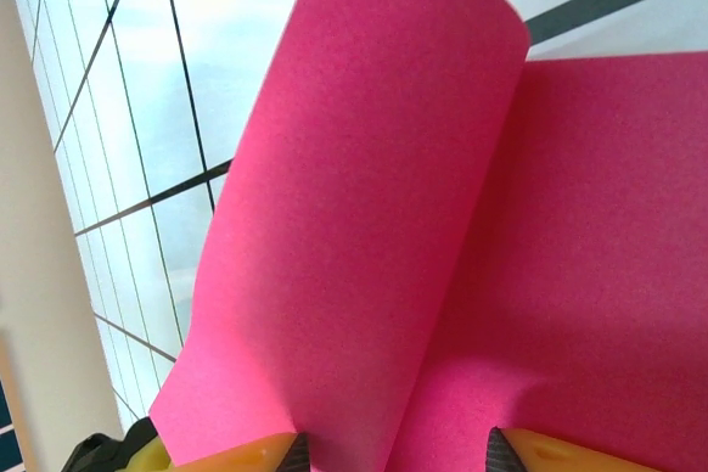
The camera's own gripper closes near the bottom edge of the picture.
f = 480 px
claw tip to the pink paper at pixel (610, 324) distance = 4.6 cm
